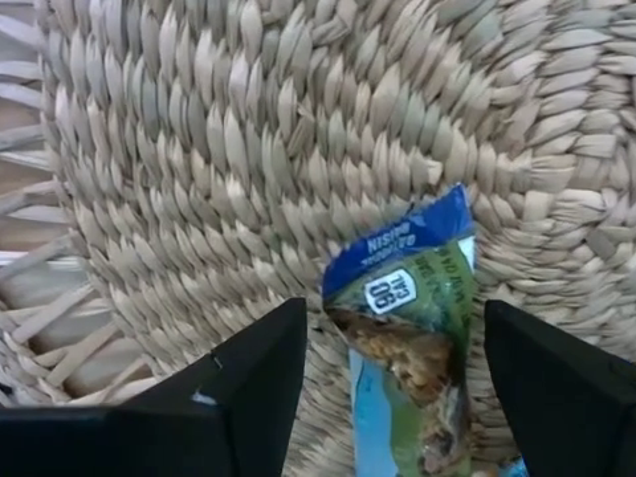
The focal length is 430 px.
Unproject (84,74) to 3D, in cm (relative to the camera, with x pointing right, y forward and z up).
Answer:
(-5.4, 10.4, 3.8)

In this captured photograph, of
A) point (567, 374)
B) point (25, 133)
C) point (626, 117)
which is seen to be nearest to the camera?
point (567, 374)

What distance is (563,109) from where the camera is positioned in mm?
89

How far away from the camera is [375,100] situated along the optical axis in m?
0.095

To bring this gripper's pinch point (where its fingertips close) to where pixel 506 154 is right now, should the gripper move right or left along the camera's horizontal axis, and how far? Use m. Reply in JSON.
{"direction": "right", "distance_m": 0.024}

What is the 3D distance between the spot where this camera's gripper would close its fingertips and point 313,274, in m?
0.024

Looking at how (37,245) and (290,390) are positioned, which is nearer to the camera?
(290,390)

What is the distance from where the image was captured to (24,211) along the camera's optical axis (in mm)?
120

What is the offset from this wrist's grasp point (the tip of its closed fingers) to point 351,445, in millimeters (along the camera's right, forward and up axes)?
(-9, 25, -45)

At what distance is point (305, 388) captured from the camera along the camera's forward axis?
12.9cm

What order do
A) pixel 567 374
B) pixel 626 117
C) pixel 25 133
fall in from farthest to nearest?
pixel 25 133
pixel 626 117
pixel 567 374

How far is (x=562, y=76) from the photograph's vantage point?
8.8 centimetres

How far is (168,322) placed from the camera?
0.126 metres

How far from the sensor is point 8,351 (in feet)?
0.453

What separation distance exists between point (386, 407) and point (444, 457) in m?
0.020

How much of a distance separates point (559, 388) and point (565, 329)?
0.047 meters

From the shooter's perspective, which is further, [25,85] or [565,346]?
[25,85]

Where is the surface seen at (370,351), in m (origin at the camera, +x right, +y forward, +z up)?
(0.013, 0.104, -0.028)

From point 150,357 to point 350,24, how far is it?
0.107 meters

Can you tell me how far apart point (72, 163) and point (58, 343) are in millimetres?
58

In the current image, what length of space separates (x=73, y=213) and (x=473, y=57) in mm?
106

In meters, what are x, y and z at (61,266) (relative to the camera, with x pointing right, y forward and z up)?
(-0.070, 0.124, -0.008)

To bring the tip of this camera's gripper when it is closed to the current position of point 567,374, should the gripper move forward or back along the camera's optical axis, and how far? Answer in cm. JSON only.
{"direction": "back", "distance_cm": 4.2}

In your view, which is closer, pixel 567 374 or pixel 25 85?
pixel 567 374

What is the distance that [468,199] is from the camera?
99 millimetres

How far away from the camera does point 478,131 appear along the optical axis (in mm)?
95

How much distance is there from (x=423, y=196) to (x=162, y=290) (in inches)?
2.97
